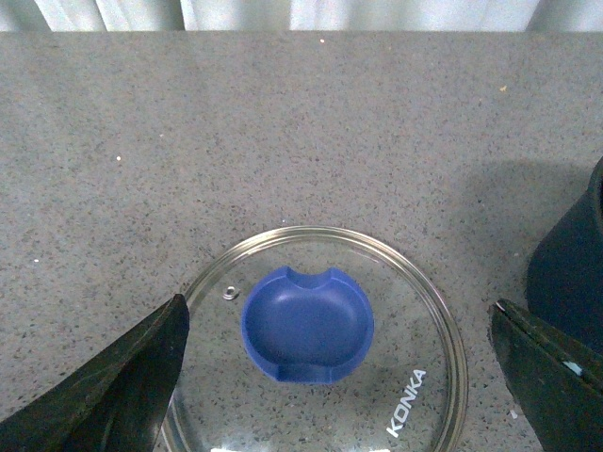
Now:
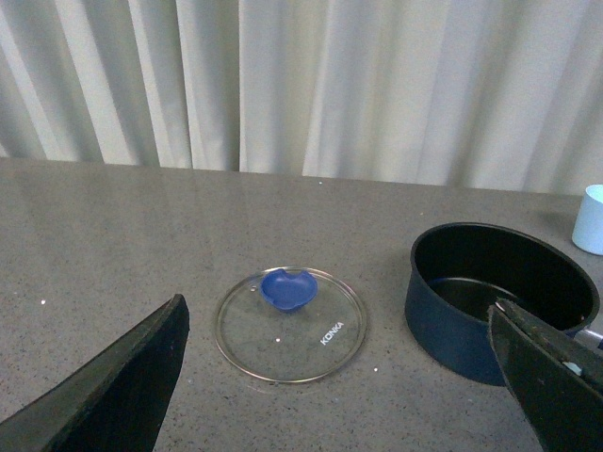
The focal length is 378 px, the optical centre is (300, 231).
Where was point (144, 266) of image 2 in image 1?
[23, 245]
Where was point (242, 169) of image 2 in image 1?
[189, 26]
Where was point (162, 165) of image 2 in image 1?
[53, 28]
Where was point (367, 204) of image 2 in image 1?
[408, 77]
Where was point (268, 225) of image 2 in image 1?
[244, 132]
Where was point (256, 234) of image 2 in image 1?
[225, 154]
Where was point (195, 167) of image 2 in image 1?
[110, 27]
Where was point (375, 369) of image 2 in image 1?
out of view
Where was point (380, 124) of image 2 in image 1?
out of view
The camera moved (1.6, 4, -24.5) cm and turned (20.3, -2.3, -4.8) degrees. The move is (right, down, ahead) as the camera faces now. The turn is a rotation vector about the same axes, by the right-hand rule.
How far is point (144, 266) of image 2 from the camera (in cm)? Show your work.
In image 1: (23, 245)
Lens distortion: small
With the camera's turn undone = (23, 245) rotated by (-20.3, 2.3, 4.8) degrees = (22, 360)
Shift in x = 22 - 144 = -122 px
Pixels from centre = 22 - 300 = -278 px
Depth = (focal length · move right - pixels from centre · move ahead) / shift = (378 · 1.6 - (-278) · (-24.5)) / (-122) = (604.8 - 6811) / (-122) = -6206.2 / (-122) = 50.9 cm
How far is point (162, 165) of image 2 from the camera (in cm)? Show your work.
In image 1: (53, 28)
Lens distortion: small
With the camera's turn undone = (53, 28) rotated by (-20.3, 2.3, 4.8) degrees = (111, 165)
Shift in x = 111 - 162 = -51 px
Pixels from centre = 111 - 300 = -189 px
Depth = (focal length · move right - pixels from centre · move ahead) / shift = (378 · 1.6 - (-189) · (-24.5)) / (-51) = (604.8 - 4630.5) / (-51) = -4025.7 / (-51) = 78.9 cm
